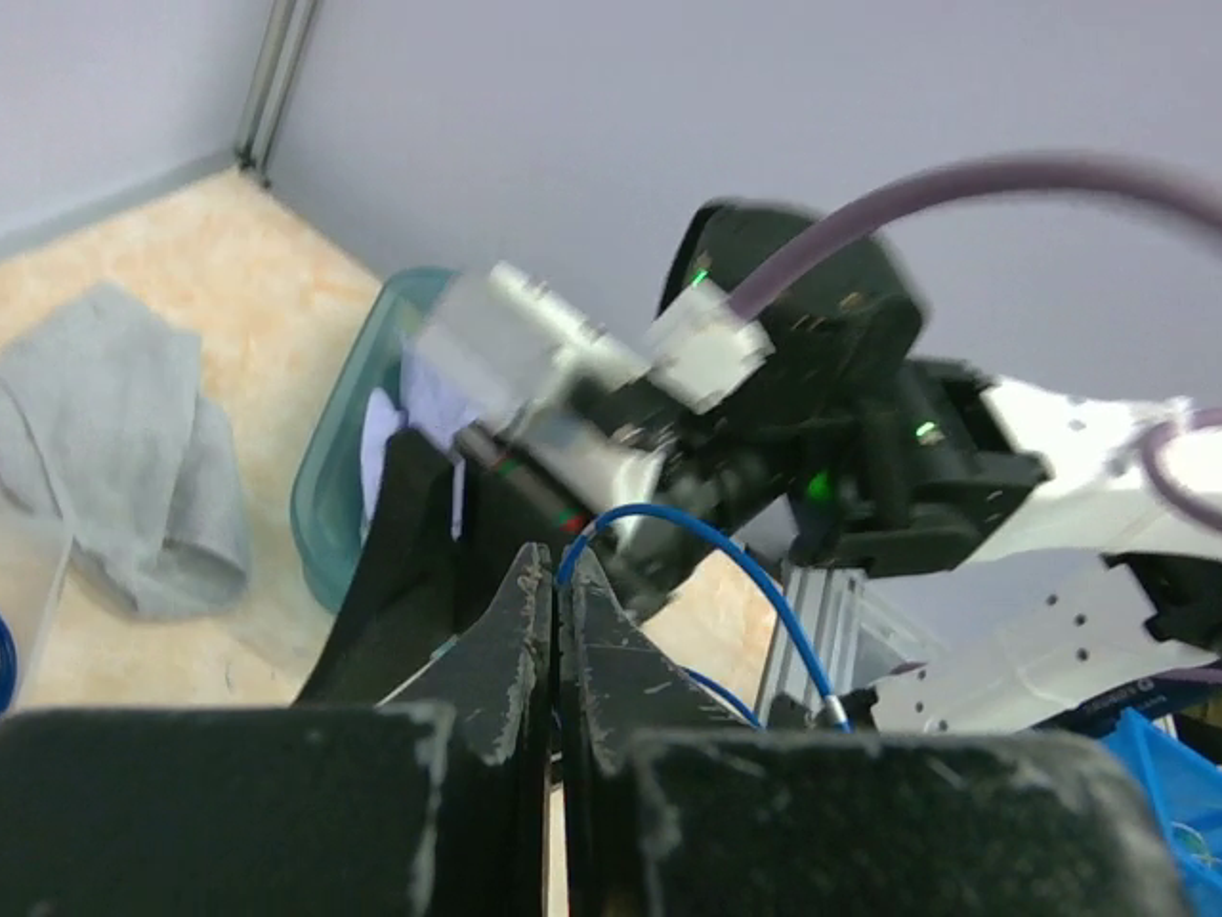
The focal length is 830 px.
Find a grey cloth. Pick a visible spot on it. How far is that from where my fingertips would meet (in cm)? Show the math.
Where the fingertips would meet: pixel (557, 566), depth: about 14.9 cm
Grey cloth: pixel (90, 440), depth: about 51.9 cm
Ahead = object depth - fingertip depth = 51.9 - 14.9 = 37.0 cm
Right of the fingertips: about -29.6 cm
Down from the fingertips: about -3.1 cm
Total distance = sqrt(ahead^2 + right^2 + down^2) = sqrt(37.0^2 + (-29.6)^2 + (-3.1)^2) = 47.5 cm
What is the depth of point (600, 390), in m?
0.191
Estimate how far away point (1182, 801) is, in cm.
83.9
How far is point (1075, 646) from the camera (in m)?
0.460
